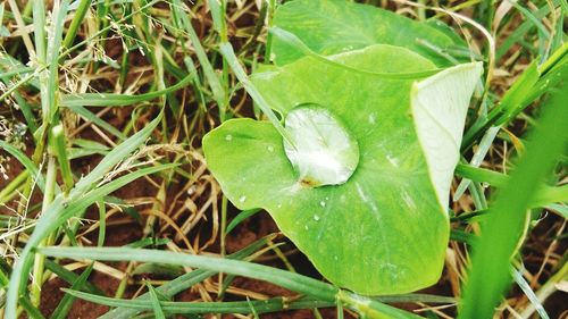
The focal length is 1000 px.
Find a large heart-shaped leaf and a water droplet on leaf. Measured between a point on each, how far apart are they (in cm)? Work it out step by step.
Large heart-shaped leaf: pixel (385, 175), depth ≈ 40.5 cm
Water droplet on leaf: pixel (319, 147), depth ≈ 41.8 cm
Difference across the image ≈ 2.9 cm
Depth difference = 41.8 − 40.5 = 1.3 cm
Straight-line distance = √(difference across the image² + depth difference²) = √(2.9² + 1.3²) = 3.2 cm
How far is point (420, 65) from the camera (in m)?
0.412
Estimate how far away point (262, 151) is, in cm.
42.3
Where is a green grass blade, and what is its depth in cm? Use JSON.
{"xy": [203, 305], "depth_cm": 40.7}
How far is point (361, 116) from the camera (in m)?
0.416
